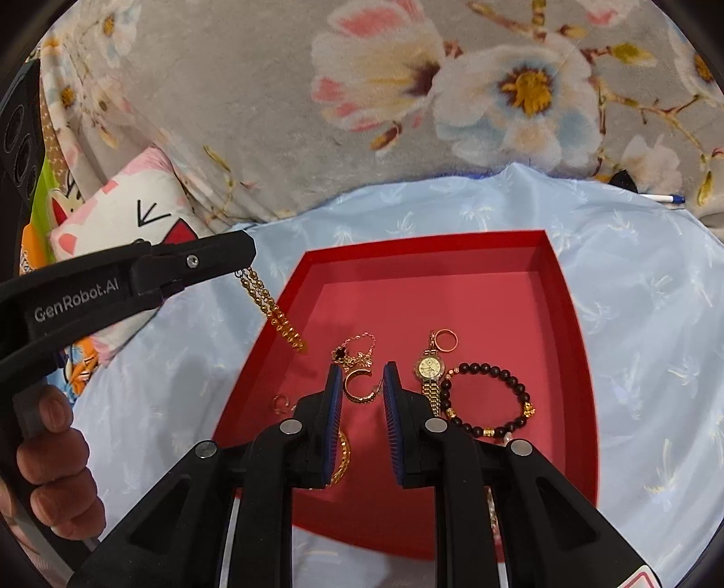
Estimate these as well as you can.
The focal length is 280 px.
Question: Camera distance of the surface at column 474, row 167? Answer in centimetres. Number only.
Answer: 32.7

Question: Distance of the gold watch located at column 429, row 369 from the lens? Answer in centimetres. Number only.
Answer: 20.1

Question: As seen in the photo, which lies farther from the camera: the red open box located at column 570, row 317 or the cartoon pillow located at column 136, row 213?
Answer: cartoon pillow

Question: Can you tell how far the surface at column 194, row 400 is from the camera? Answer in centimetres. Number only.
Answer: 25.9

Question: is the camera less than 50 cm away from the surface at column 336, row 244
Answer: Yep.

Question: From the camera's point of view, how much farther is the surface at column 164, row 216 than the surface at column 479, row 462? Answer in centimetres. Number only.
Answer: 34.9

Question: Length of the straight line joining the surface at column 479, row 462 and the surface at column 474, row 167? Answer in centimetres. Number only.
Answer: 37.0

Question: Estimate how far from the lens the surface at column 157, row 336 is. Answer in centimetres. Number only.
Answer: 37.9

